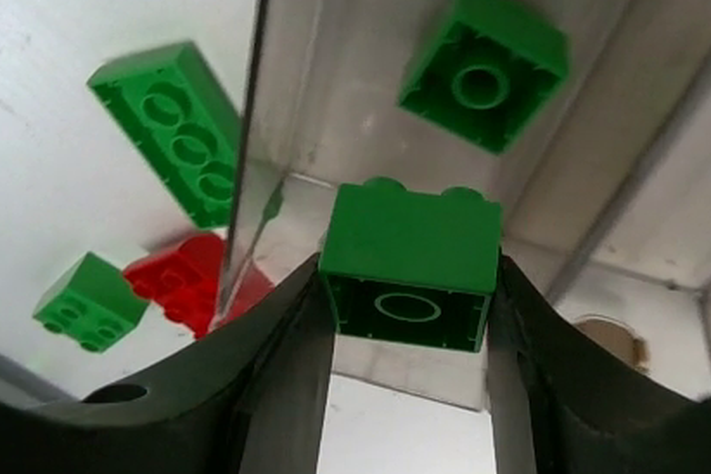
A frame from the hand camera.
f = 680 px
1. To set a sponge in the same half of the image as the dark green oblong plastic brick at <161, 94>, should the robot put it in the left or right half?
Left.
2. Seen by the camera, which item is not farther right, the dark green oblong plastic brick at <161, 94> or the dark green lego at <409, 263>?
The dark green oblong plastic brick.
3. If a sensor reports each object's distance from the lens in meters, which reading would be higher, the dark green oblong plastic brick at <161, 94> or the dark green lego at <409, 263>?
The dark green oblong plastic brick.
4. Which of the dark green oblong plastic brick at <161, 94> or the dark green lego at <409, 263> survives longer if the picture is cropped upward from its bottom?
The dark green oblong plastic brick.
